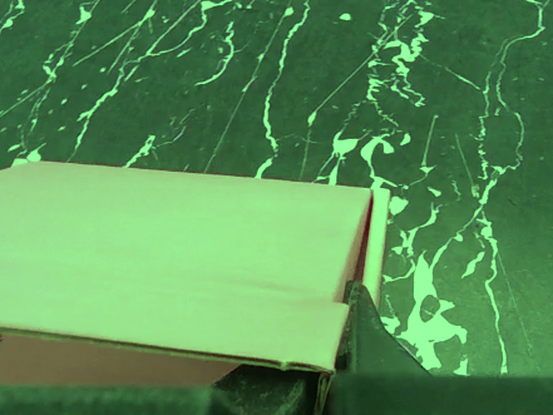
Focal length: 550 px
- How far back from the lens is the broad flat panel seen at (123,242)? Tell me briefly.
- 12.8 cm or so.
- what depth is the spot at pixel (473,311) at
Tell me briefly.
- Somewhere near 17.2 cm.
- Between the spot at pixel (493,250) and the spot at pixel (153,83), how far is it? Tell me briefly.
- Approximately 15.8 cm.
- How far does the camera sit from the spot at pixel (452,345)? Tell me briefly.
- Close to 16.7 cm.
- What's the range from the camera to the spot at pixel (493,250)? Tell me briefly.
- Depth: 18.2 cm.
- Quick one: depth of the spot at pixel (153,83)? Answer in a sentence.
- The spot at pixel (153,83) sits about 24.7 cm away.
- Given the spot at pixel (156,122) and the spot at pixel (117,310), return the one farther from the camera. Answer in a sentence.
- I think the spot at pixel (156,122).
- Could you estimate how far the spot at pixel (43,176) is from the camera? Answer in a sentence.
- That's 18.8 cm.
